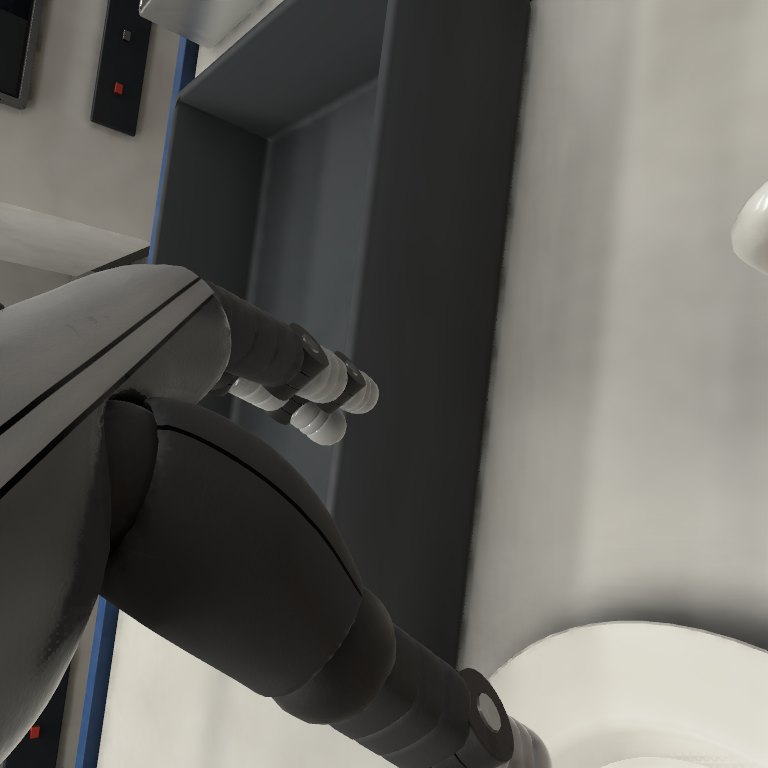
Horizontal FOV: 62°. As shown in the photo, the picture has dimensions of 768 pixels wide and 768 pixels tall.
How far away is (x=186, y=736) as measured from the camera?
0.534 metres

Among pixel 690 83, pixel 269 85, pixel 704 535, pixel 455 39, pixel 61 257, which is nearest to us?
pixel 704 535

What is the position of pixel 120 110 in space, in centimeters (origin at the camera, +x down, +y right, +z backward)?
(-126.2, -121.6, -292.2)

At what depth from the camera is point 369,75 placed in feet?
1.378

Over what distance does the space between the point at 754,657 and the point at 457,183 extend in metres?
0.223

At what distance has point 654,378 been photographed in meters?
0.256

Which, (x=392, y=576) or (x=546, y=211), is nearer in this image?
(x=392, y=576)

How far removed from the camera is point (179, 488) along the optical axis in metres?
0.080

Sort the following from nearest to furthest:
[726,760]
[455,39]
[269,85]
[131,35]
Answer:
[726,760] → [455,39] → [269,85] → [131,35]

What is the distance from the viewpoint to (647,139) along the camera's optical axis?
0.892ft

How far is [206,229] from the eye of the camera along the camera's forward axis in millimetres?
507

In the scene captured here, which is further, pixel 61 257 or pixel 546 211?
pixel 61 257

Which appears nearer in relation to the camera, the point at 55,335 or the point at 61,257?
the point at 55,335

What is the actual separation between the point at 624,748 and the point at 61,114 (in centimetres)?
326.1

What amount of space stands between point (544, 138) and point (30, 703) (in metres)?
0.318

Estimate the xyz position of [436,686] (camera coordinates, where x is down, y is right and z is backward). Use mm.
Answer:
(52, 9, -108)

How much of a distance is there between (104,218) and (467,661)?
3.069 m

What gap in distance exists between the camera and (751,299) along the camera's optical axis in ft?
0.757

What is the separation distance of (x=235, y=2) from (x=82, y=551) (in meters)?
0.677

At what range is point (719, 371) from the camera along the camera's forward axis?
0.236 m

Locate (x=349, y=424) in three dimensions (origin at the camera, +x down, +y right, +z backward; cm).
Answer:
(1.7, -1.4, -26.6)

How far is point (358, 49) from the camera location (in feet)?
1.286

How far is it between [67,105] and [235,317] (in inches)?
127.69
